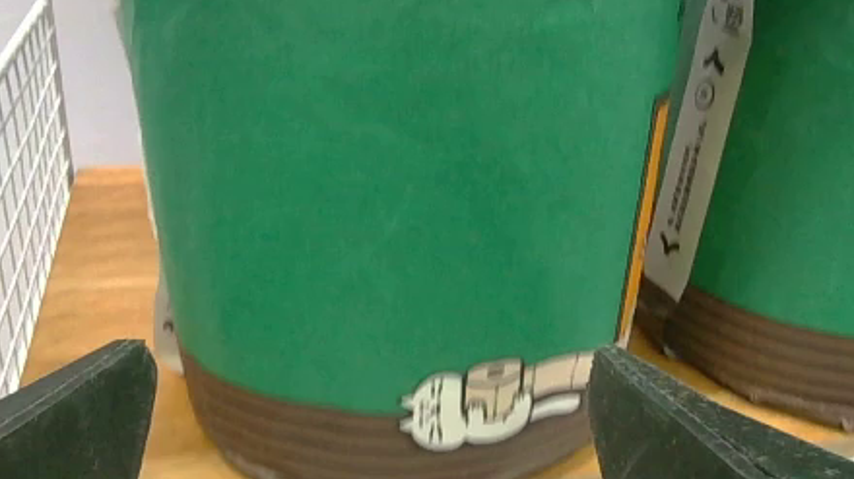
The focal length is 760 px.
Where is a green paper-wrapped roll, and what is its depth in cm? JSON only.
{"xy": [402, 47], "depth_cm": 12.3}
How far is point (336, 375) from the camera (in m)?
0.15
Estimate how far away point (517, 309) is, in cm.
14.8
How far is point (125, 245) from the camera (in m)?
0.26
